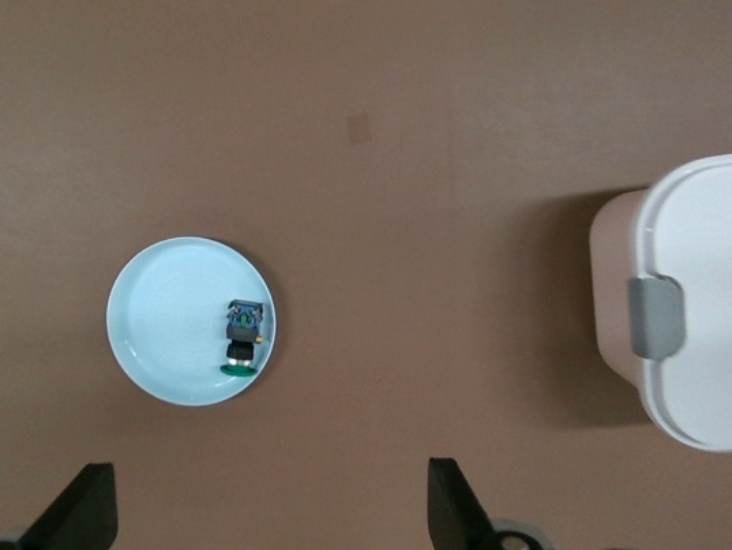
Prompt: Advance the TCP 20 cm along its approach direction: would it remain short of the light blue plate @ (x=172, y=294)? Yes or no?
Response: yes

Prompt: With respect to the gripper, is the light blue plate located on the left or on the right?
Response: left

